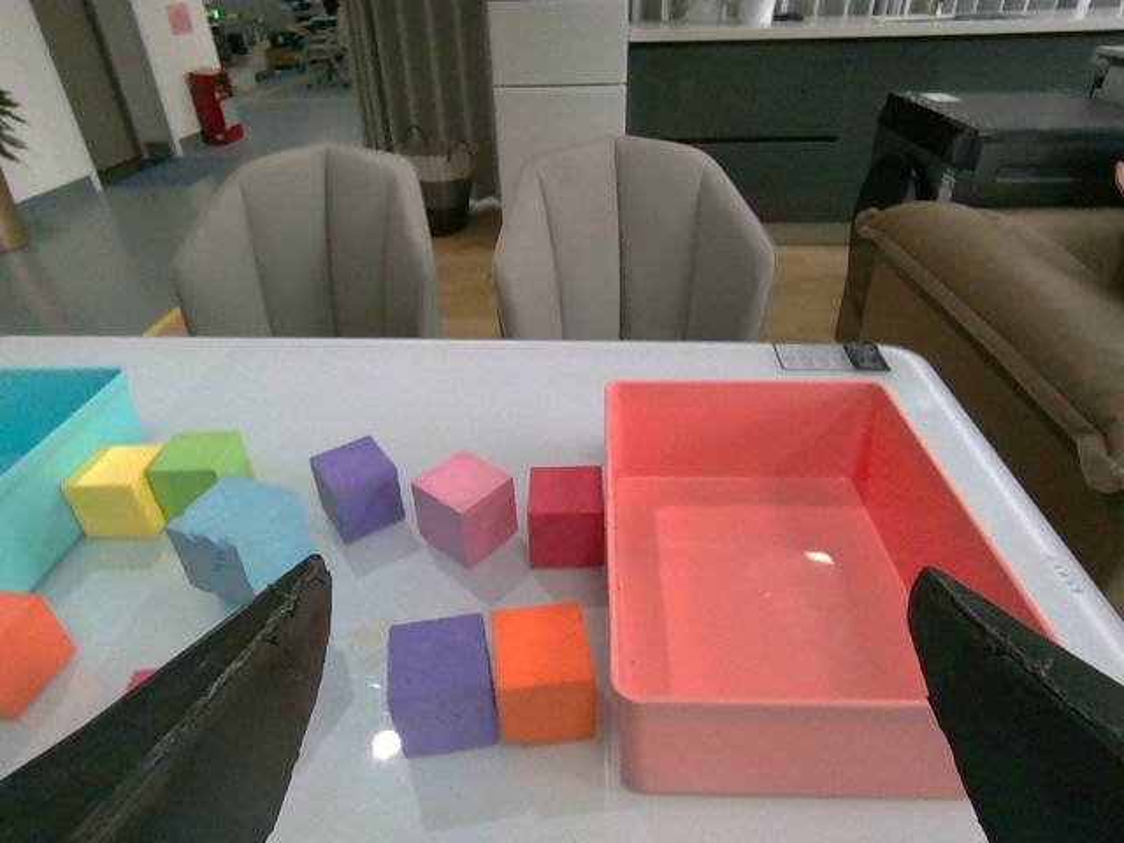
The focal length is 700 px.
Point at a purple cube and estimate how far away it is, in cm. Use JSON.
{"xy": [441, 682], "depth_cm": 41.4}
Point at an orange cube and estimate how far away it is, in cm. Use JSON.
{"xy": [547, 671], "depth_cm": 41.6}
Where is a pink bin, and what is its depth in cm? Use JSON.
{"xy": [792, 740], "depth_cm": 37.0}
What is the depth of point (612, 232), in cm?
123.6
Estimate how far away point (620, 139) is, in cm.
123.0
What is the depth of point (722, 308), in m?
1.226
